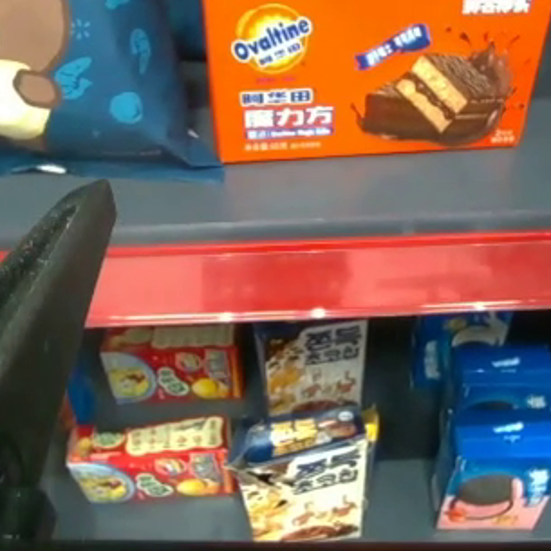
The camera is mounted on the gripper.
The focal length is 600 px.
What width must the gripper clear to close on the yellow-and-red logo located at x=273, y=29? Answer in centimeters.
3.4

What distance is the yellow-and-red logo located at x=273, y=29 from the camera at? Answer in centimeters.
28.8

